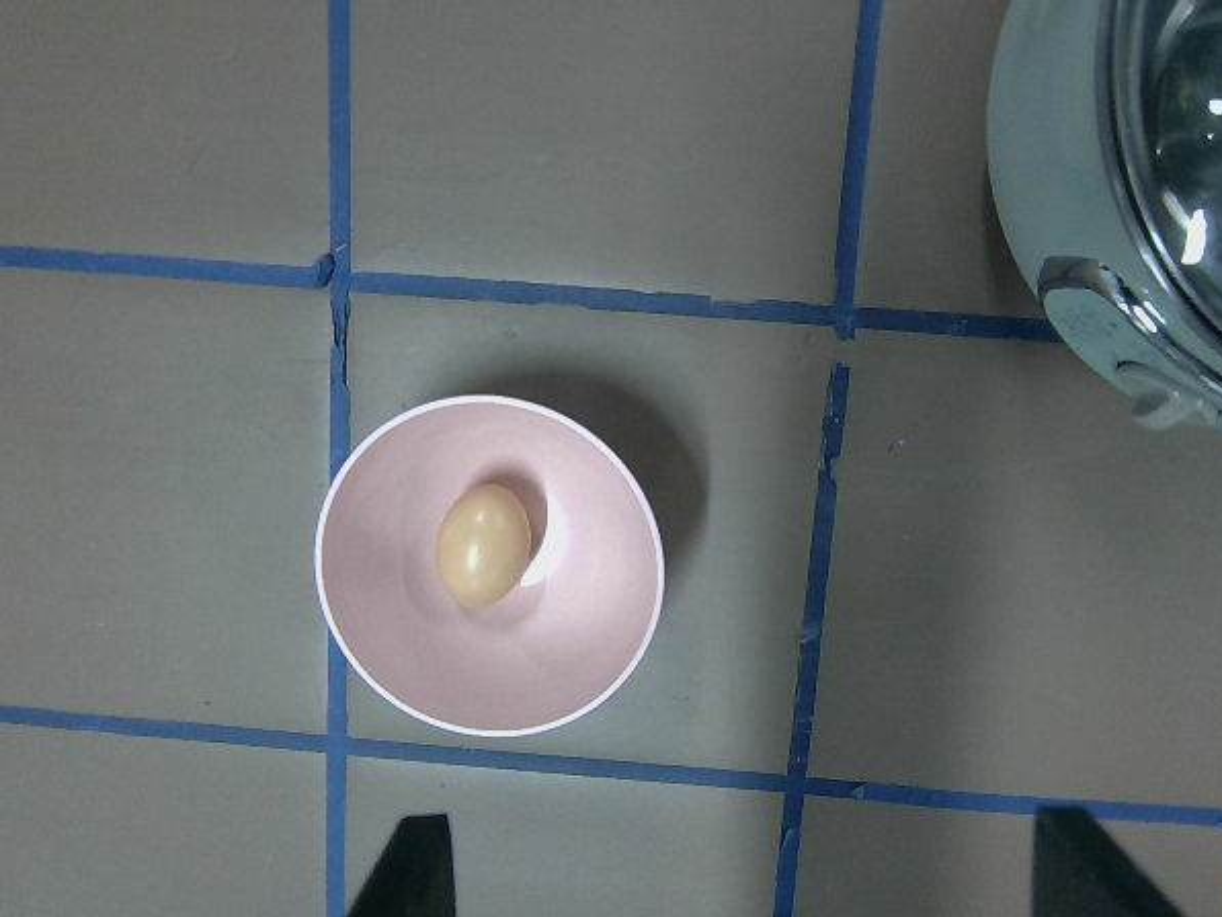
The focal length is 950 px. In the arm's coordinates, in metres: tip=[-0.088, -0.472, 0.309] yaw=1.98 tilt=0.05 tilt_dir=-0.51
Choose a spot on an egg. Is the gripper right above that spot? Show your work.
Egg: at (484, 542)
Where the gripper would land: (714, 523)
Offset right in the image ≈ -0.105 m
Offset up in the image ≈ 0.000 m
Image right, in the arm's axes = (cos(yaw), sin(yaw)) = (cos(1.98), sin(1.98)) = (-0.398, 0.917)
Image up, in the arm's axes = (-sin(yaw), cos(yaw)) = (-0.917, -0.398)
Move = offset right × image right + offset up × image up = -0.105 × (-0.398, 0.917) + 0.000 × (-0.917, -0.398) = (0.042, -0.096) m
New position = tip + move = (-0.088, -0.472) + (0.042, -0.096) = (-0.046, -0.568) m
Distance to move = √(0.042² + (-0.096)²) = 0.105 m
Lined up (within 0.02 m)? 0.105 ≥ 0.02, so no
